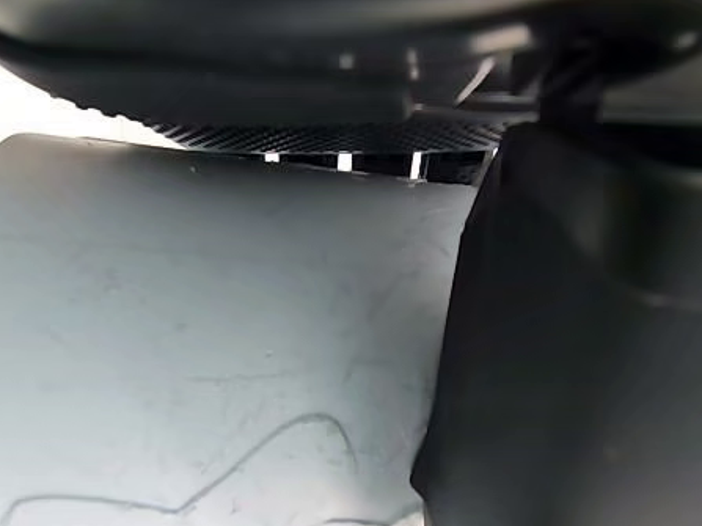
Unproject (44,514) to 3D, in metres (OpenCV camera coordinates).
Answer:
(-0.042, 0.034, 0.061)

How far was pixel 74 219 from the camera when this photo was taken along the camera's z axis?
0.208 feet

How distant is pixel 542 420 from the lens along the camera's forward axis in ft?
0.159

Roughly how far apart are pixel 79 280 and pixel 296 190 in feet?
0.109

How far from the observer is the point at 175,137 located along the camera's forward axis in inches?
3.08

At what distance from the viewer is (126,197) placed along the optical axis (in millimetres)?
66

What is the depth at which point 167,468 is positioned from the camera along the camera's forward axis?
6.1cm

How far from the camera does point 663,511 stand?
4.4cm

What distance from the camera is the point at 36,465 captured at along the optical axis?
59 millimetres

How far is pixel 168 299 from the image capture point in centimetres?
6.1

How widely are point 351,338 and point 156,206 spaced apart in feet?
0.111

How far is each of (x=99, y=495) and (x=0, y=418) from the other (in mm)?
16

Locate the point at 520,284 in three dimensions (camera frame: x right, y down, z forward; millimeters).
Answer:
(18, 2, 51)

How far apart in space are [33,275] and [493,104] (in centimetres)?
6.4

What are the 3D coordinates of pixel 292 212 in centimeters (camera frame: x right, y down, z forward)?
(-0.9, -0.8, 7.0)

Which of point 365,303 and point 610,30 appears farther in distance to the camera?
point 365,303

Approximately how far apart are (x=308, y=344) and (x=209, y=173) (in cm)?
3.0

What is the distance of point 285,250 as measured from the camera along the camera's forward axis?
67mm

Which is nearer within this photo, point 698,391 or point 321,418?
point 698,391

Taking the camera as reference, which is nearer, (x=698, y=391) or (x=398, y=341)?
(x=698, y=391)

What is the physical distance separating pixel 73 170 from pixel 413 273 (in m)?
0.053
